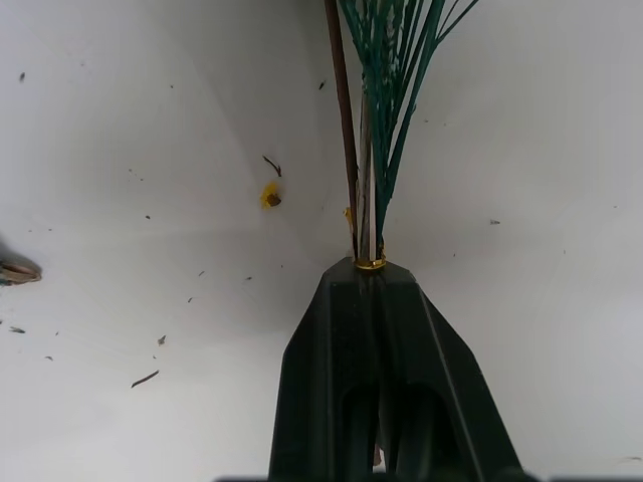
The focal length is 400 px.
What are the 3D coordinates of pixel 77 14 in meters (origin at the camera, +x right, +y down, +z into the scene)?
(-0.055, -0.051, 0.087)

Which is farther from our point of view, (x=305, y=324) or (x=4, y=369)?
(x=4, y=369)

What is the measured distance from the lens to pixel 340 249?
0.11m

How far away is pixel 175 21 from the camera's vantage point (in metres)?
0.09

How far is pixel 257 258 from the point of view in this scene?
107mm

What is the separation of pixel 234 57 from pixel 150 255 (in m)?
0.05

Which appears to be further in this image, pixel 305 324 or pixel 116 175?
pixel 116 175

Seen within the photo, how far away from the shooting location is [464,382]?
0.212 feet

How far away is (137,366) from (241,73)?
83 millimetres

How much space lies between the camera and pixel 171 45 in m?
0.09

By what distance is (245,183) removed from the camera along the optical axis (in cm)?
10.3

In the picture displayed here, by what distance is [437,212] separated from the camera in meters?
0.11

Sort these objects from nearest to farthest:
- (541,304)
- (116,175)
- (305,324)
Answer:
(305,324), (116,175), (541,304)

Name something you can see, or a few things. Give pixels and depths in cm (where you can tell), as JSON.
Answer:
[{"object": "thin stems", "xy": [367, 151], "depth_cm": 8.7}, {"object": "small gold band", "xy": [369, 265]}]

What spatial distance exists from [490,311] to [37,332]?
12.9 cm

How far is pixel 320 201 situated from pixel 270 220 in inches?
0.56

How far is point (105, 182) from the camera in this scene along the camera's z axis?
0.321 ft

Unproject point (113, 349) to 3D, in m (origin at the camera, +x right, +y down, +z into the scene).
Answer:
(-0.057, 0.029, 0.107)
